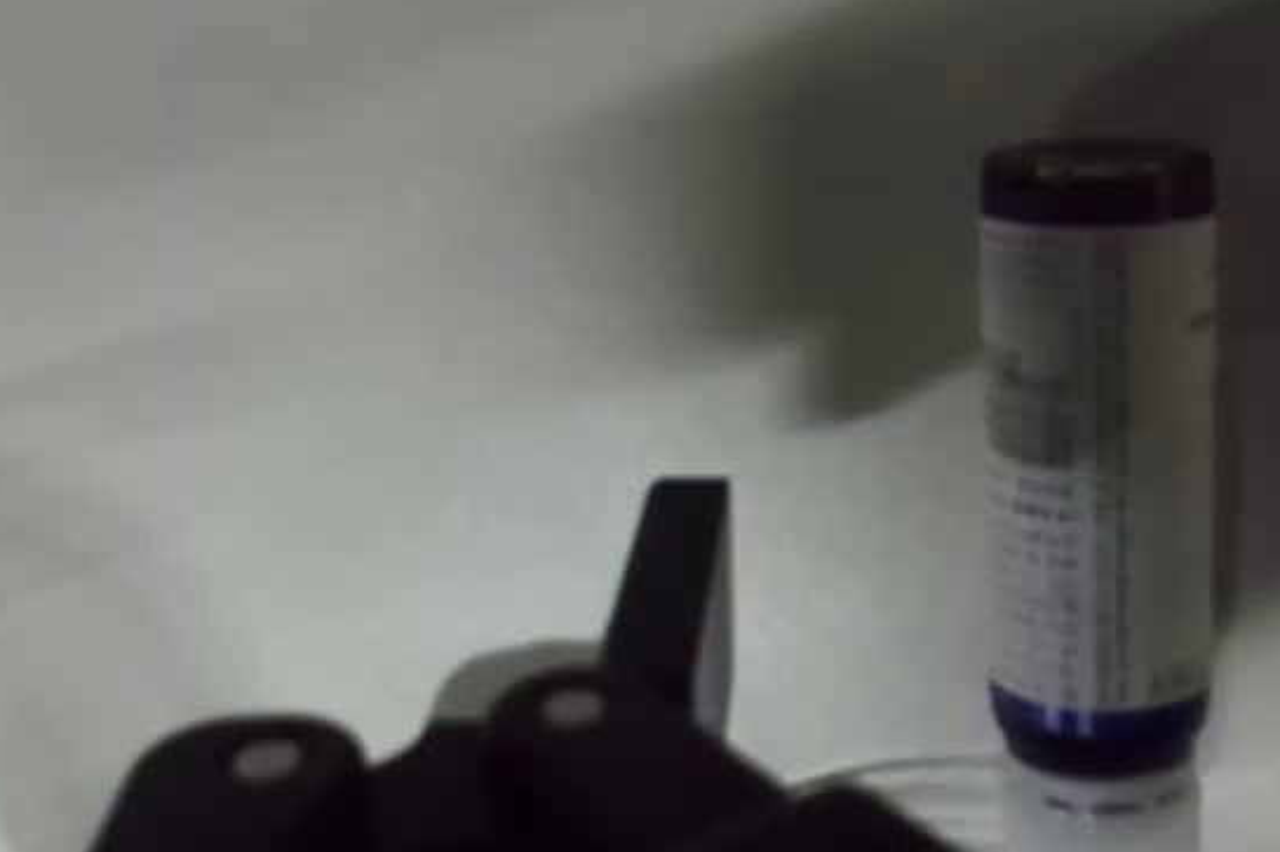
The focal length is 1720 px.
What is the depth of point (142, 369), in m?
0.200
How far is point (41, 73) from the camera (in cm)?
19.3
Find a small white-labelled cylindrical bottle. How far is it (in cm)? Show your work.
Location: (1105, 463)
Edge pixels: (1097, 141), (1107, 812)
Size in the image = √((1107 − 1097)² + (812 − 141)²) = 671 px
Actual size ≈ 7.4 cm
Distance from the camera = focal length × actual size ÷ size in the image = 1720 × 7.4 ÷ 671 = 19.0 cm
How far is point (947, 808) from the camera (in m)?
0.205
